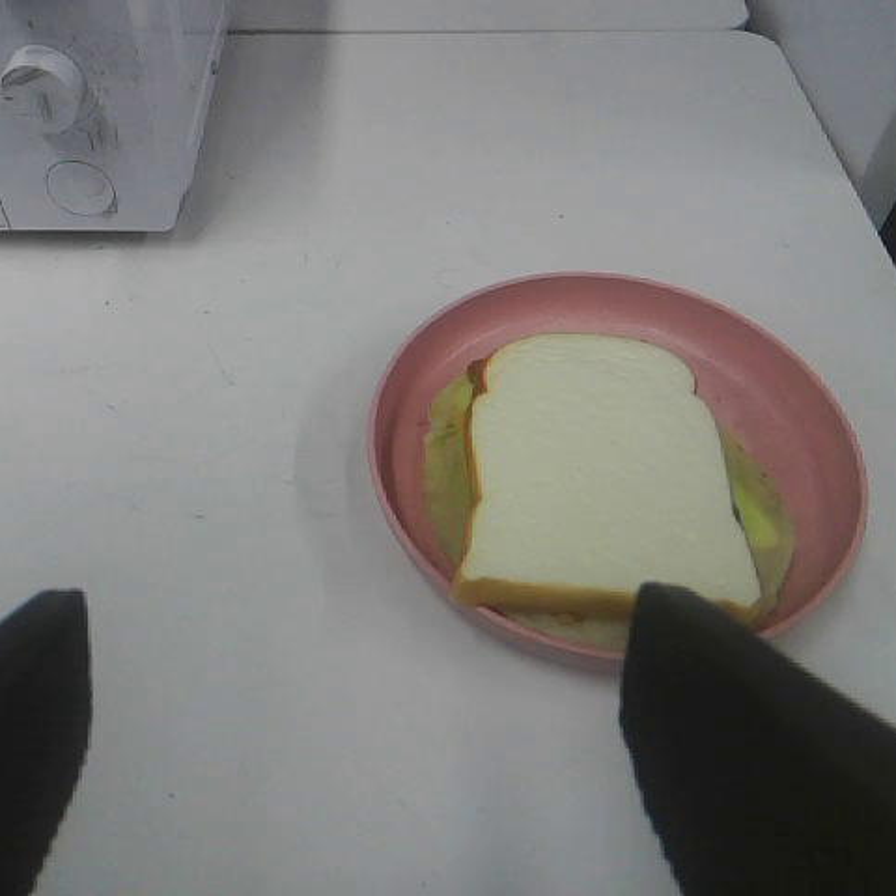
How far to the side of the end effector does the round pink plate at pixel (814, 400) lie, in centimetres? right 21.0 centimetres
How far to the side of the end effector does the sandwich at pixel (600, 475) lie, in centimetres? right 10.0 centimetres
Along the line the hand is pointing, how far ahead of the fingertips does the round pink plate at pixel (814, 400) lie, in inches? 11.3 inches
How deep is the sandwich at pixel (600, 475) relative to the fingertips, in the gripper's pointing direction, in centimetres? 23.0 centimetres
